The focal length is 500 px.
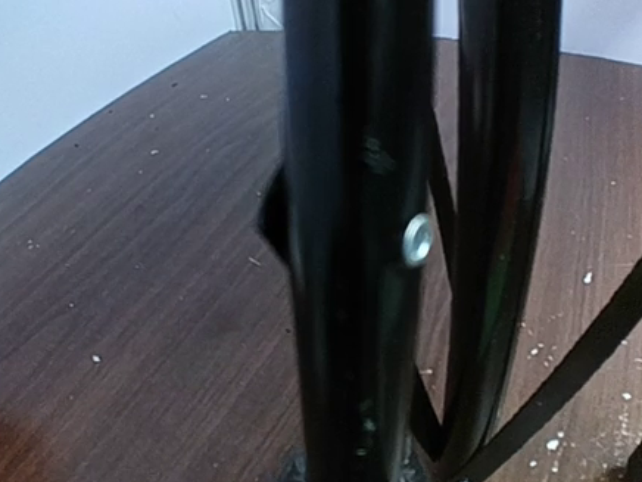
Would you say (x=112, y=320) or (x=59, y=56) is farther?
(x=59, y=56)

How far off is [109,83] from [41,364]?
397mm

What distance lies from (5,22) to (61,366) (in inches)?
14.55

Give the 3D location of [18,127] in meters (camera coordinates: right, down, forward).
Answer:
(-0.319, -0.115, 0.446)

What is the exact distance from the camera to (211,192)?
0.357 metres

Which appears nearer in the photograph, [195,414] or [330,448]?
[330,448]

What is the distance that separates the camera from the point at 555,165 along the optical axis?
32.5cm

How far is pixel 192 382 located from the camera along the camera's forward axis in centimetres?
23.2

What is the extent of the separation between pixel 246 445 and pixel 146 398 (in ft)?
0.195

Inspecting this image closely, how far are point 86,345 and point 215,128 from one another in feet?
0.802

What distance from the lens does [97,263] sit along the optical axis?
0.312 metres

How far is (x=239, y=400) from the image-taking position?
0.221 m

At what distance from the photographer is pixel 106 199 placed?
0.373m

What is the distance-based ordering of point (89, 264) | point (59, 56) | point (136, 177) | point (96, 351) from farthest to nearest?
1. point (59, 56)
2. point (136, 177)
3. point (89, 264)
4. point (96, 351)

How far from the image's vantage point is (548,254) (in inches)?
10.28

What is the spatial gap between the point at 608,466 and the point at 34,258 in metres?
0.374

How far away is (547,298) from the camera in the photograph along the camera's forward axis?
0.238 meters

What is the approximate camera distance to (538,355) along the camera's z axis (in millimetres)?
213

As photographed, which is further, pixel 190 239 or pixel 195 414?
pixel 190 239

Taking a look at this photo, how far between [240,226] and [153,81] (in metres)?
0.344

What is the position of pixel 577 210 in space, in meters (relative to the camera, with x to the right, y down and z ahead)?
(0.164, -0.019, 0.286)

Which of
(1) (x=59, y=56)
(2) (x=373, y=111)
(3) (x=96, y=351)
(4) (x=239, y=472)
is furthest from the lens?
(1) (x=59, y=56)

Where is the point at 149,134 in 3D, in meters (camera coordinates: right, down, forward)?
(-0.167, -0.101, 0.453)
